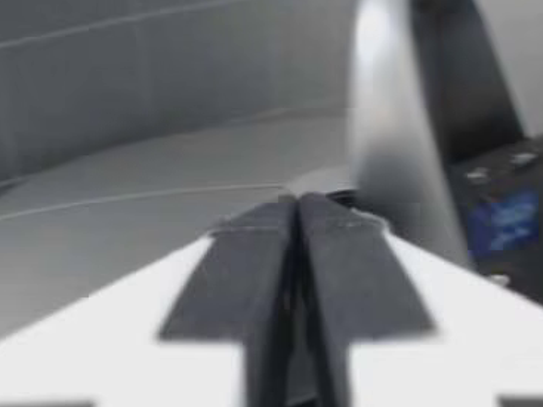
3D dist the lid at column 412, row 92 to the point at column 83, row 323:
8.8 centimeters
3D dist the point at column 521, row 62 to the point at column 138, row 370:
36.5 centimeters
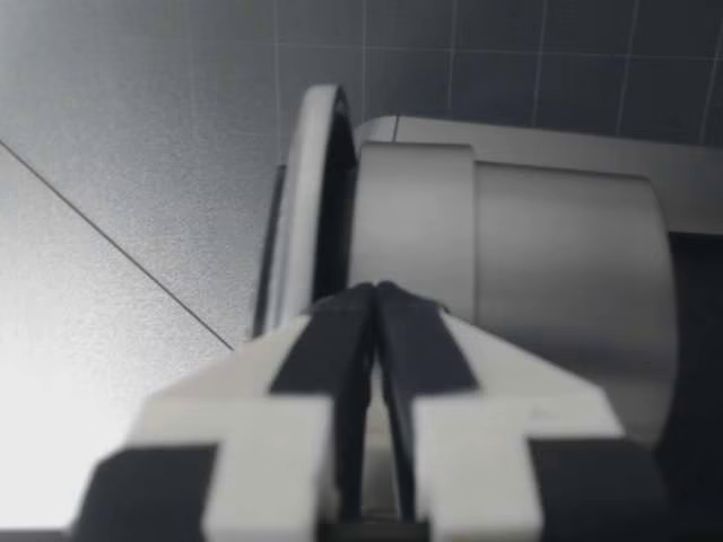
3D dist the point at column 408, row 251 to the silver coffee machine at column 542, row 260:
3.5 centimeters
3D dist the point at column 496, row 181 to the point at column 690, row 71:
24.4 centimeters
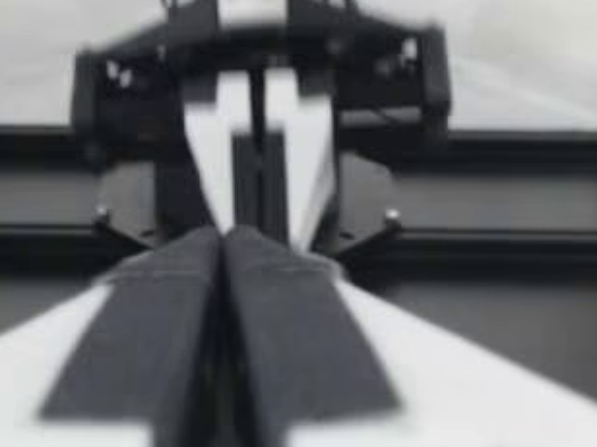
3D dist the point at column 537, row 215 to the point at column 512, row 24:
17.3 centimeters
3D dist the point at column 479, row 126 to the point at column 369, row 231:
23.4 centimeters
